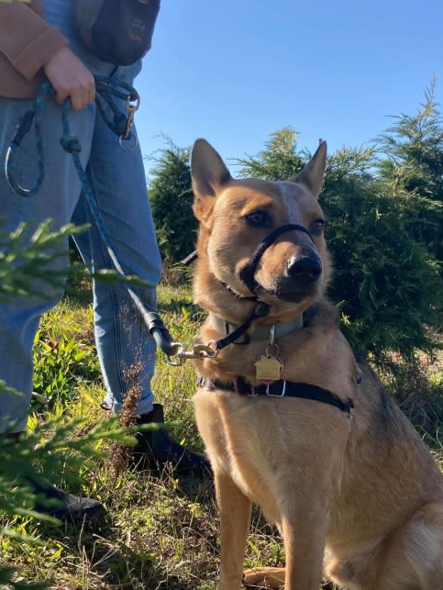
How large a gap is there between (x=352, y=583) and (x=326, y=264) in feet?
4.44

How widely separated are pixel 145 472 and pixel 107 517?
1.11ft

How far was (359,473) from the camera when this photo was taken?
217 cm

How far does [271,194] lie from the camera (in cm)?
235

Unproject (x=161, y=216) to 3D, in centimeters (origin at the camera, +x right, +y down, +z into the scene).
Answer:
(-108, -142, 1012)

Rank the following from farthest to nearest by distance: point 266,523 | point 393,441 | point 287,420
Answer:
point 266,523, point 393,441, point 287,420

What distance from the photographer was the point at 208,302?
89.3 inches

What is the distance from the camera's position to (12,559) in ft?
6.73

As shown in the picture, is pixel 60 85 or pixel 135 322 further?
pixel 135 322

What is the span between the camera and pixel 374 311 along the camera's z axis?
4161 millimetres

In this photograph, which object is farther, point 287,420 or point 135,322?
point 135,322

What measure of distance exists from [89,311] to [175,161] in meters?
5.45

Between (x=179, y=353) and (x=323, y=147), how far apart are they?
4.38 ft

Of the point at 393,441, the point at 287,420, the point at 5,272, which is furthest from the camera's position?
the point at 393,441

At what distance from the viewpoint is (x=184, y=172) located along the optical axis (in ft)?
33.9

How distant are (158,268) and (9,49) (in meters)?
1.25

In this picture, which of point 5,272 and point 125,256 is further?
point 125,256

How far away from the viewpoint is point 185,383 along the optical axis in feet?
12.0

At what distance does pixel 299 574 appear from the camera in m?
1.80

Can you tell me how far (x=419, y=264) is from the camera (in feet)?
14.0

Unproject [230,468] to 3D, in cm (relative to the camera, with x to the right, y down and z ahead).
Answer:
(4, 67, 206)

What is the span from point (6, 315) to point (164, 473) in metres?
1.10

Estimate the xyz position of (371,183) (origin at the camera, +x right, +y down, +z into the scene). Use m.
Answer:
(1.26, -0.93, 4.59)
